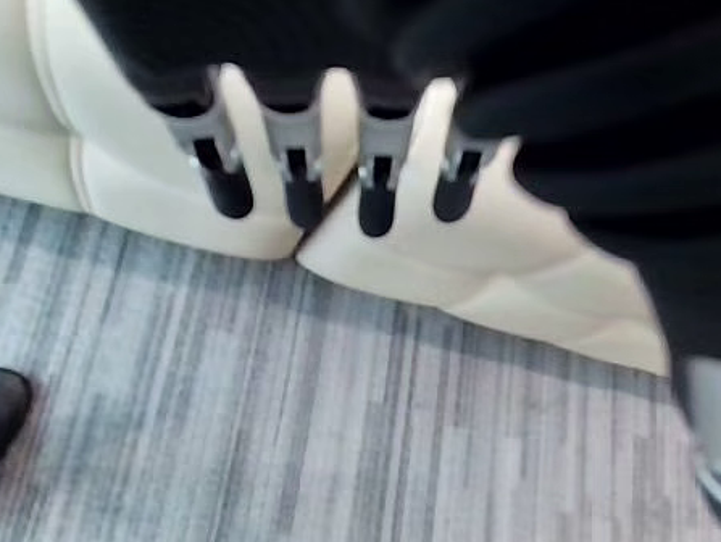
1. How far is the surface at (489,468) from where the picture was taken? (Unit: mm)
approx. 688 mm
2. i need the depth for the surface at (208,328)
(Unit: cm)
approx. 60.2 cm
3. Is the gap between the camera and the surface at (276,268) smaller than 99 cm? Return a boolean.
true
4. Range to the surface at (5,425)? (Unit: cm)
approx. 48.8 cm
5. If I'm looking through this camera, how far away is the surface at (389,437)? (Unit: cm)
approx. 64.4 cm
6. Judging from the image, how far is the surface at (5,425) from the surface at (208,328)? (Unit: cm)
approx. 22.2 cm
